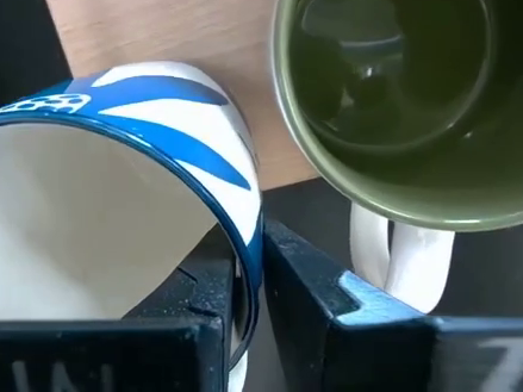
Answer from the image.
In a straight line, how far is the olive green mug @ (400, 82) from the fingertips?
a: 10.3 centimetres
b: 18.2 centimetres

a: 10.3 centimetres

